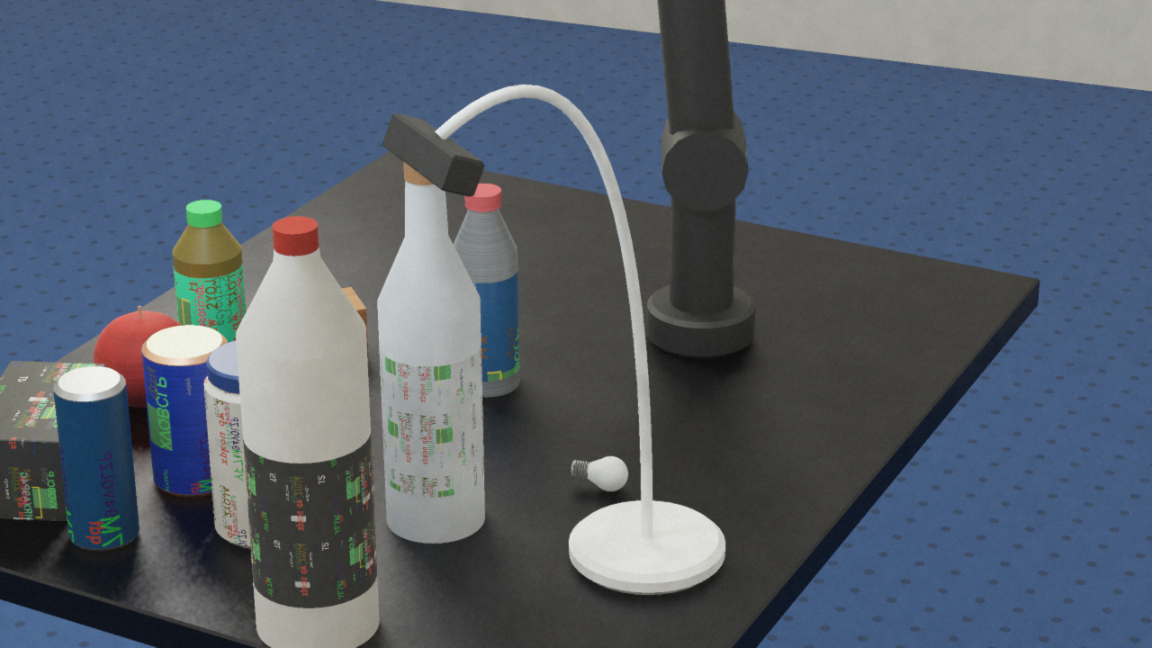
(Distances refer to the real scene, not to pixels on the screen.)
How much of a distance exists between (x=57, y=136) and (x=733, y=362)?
2.560 metres

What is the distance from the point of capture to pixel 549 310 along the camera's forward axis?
7.372ft

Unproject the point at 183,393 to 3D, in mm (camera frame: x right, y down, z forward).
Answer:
(-302, 54, 1895)

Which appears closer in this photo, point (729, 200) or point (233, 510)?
point (233, 510)

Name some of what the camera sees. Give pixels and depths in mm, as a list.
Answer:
- bottle (209,272): 2118 mm

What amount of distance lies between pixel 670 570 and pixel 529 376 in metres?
0.366

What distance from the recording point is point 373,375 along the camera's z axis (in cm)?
212.9

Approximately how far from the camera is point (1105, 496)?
3253mm

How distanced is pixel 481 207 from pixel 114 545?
1.355 ft

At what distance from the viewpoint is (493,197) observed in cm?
203.0

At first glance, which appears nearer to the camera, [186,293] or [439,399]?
[439,399]

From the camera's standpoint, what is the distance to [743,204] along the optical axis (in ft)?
13.606

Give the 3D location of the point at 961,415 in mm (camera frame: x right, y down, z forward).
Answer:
(541, 128, 3460)

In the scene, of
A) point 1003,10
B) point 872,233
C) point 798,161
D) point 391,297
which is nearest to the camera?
point 391,297

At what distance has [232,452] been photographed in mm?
1828

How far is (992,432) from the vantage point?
11.202 feet

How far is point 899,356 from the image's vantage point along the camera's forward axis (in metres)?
2.158

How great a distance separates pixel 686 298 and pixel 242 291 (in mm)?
387
